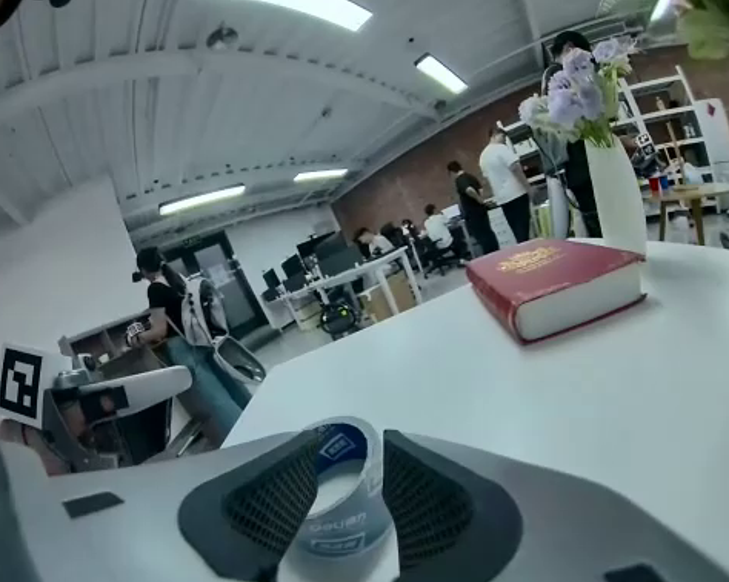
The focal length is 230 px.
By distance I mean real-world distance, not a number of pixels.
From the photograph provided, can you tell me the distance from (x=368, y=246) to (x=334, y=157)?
2465 millimetres

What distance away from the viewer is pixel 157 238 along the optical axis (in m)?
3.234

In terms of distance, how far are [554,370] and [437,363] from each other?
0.136 metres

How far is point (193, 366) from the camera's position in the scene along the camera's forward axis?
1211 mm

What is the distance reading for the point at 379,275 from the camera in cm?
240.1

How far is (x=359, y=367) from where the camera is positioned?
14.22 inches

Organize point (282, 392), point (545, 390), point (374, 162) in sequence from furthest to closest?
point (374, 162)
point (282, 392)
point (545, 390)

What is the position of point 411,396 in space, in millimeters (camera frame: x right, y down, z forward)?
(54, 118, 242)

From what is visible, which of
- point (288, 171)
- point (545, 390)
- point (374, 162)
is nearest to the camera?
point (545, 390)

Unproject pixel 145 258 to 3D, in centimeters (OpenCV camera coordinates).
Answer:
(-146.6, -26.1, 120.4)

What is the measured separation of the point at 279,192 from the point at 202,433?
4.308m

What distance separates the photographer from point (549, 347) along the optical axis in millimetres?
209

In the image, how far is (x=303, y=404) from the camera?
1.028 feet

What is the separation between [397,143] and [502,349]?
529.7 centimetres

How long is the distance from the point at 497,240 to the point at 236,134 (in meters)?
3.933

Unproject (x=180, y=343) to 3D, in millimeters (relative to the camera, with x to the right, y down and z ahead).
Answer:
(-1160, 307, 1196)

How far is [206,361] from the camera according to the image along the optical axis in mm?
1309

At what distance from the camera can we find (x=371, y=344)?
1.411ft

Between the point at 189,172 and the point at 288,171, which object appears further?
the point at 288,171

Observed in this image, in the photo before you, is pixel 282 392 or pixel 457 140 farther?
pixel 457 140

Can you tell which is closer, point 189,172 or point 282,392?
point 282,392

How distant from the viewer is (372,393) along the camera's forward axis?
0.907 feet

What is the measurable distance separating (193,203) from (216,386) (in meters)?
2.470
